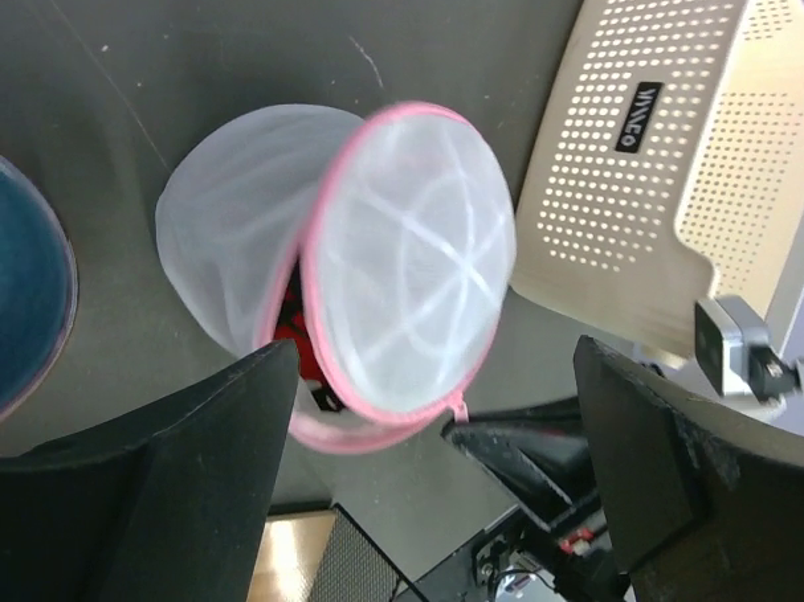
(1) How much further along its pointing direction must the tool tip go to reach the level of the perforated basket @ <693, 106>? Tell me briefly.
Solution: 10.4 in more.
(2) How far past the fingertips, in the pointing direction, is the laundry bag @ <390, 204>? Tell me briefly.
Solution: 2.7 in.
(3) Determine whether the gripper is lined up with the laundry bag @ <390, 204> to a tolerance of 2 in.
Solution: Yes
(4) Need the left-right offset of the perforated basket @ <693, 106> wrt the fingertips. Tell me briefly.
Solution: I'd say 7.5 in right.
